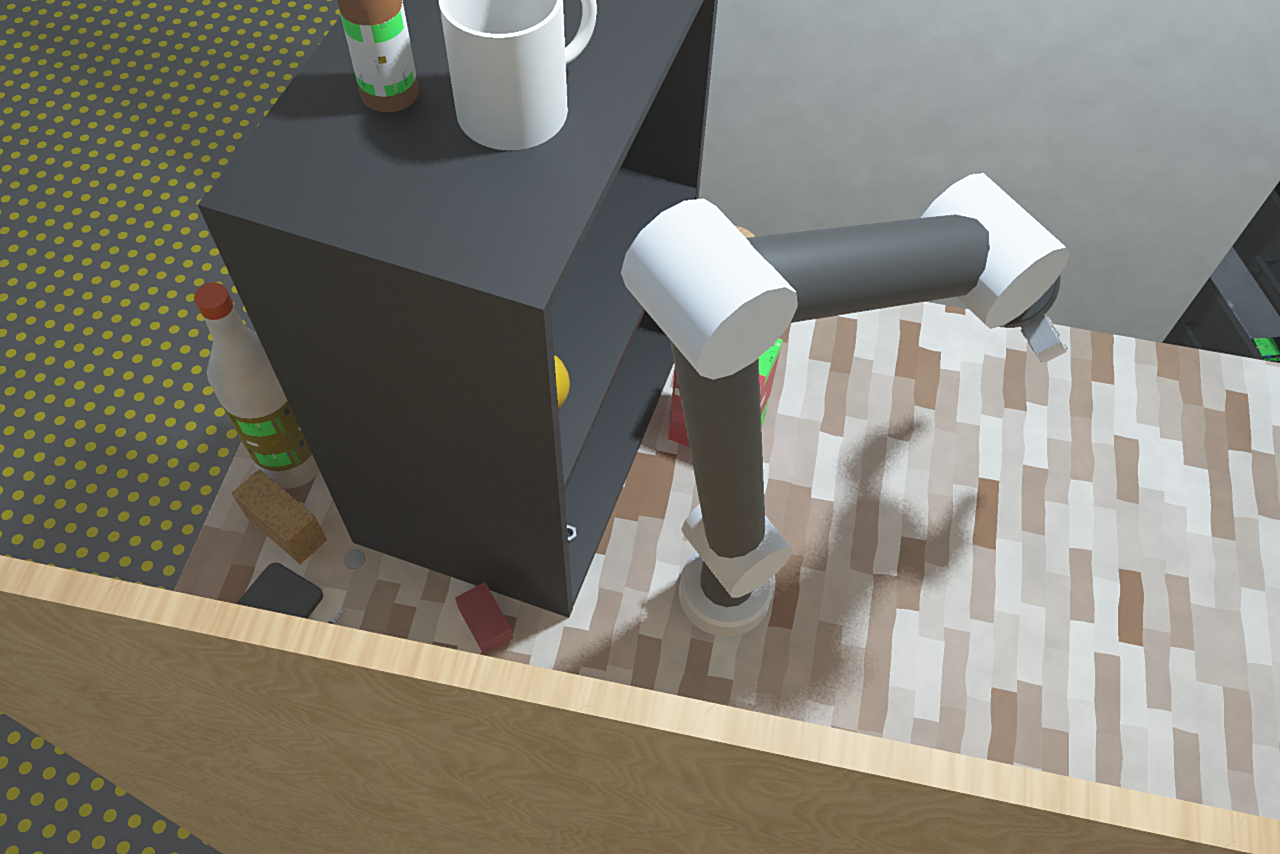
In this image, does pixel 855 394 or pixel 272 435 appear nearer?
pixel 272 435

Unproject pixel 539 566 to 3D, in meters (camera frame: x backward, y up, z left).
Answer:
(-1.089, -0.136, 0.098)

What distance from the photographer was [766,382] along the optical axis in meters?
1.169

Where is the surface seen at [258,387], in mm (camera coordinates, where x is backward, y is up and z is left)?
(-1092, 39, 372)

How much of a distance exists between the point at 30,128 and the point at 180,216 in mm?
511

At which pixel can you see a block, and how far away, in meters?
[484, 618], 1.149 meters

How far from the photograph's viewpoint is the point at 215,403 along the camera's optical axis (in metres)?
2.377

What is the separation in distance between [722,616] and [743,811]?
17.13 inches

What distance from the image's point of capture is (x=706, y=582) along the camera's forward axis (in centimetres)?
113.5

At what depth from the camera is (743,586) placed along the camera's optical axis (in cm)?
106.5

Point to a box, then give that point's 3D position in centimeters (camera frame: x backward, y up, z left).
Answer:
(279, 516), at (-116.9, -9.3, 37.6)

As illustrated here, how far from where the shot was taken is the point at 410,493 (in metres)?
1.050

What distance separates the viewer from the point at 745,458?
0.850m

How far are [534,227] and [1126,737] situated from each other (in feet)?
2.654

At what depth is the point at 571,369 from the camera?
1014 mm

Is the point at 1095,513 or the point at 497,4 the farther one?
the point at 1095,513

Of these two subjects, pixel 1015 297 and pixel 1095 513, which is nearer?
pixel 1015 297

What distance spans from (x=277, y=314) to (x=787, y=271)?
1.326 ft

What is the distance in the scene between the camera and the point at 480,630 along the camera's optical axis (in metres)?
1.142
